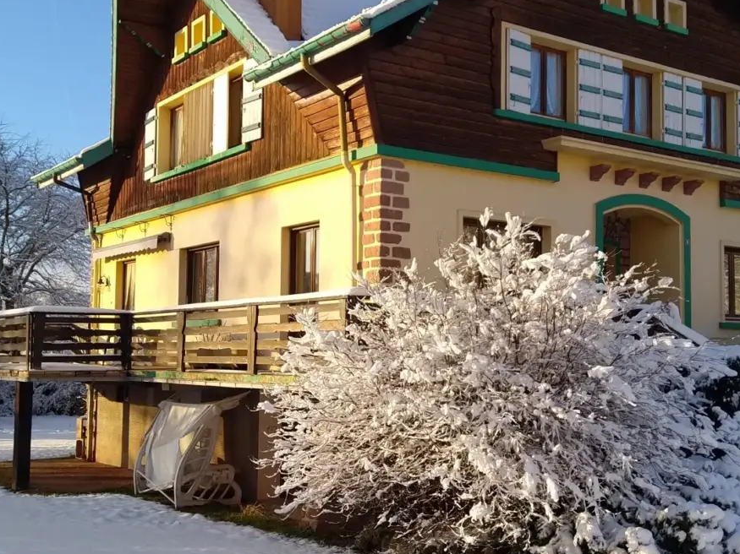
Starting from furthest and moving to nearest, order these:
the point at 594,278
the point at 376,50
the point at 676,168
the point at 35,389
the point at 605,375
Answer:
the point at 35,389 > the point at 676,168 > the point at 376,50 > the point at 594,278 > the point at 605,375

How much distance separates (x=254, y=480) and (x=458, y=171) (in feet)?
16.8

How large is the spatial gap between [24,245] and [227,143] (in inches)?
911

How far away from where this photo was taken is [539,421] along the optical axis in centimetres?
844

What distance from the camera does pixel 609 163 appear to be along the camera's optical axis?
44.6 ft

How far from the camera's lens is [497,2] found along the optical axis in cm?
1281

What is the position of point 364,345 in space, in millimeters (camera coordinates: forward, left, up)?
(9848, 52, -729)

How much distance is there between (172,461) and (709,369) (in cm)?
726

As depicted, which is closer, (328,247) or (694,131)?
(328,247)

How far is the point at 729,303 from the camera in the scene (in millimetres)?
15543

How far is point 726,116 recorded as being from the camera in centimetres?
1560

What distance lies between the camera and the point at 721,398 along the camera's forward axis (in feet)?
33.5

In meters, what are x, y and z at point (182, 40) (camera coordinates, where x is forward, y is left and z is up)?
(16.88, 3.33, 4.21)

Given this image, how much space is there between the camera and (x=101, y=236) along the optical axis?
19753mm

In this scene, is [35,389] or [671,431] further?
[35,389]

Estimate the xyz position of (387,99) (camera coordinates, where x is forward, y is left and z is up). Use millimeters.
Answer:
(11709, -225, 2226)

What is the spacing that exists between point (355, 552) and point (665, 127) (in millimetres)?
8522

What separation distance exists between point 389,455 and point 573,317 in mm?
2324

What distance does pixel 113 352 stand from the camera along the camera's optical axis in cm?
1588

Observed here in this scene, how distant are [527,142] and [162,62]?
7922mm

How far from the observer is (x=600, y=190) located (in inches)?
539

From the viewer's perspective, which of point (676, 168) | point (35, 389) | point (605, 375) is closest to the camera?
point (605, 375)
